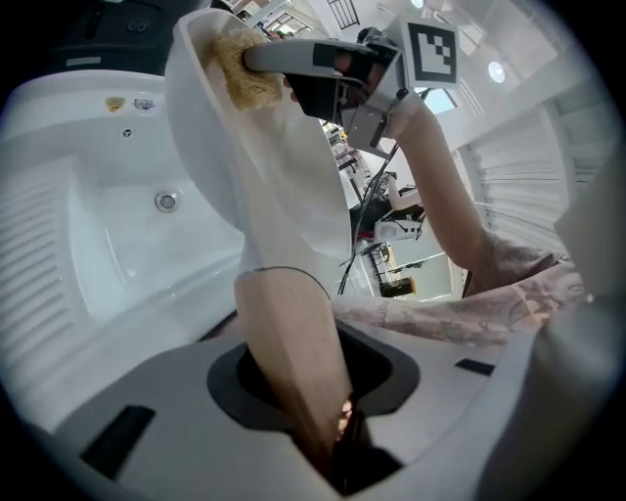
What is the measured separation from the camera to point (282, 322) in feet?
0.185

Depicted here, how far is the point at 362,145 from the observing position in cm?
14.2

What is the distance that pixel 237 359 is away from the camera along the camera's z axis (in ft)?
0.179

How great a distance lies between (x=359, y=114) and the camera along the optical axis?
112 mm

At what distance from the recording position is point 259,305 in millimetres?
57

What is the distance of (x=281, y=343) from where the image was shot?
5.4 cm

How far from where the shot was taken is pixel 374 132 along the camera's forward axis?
12.6 centimetres
